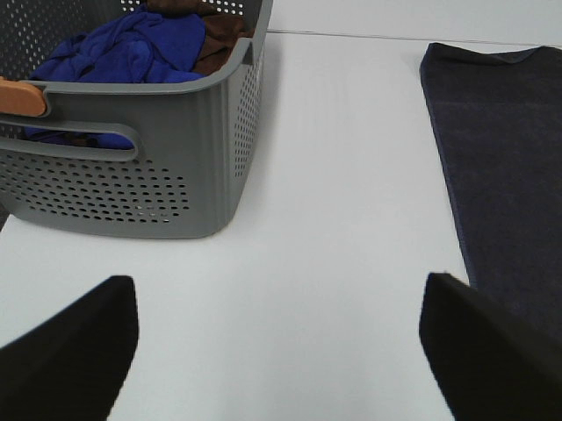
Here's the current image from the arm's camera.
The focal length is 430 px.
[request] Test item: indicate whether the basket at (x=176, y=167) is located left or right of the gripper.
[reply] left
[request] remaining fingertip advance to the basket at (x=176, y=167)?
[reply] 226 mm
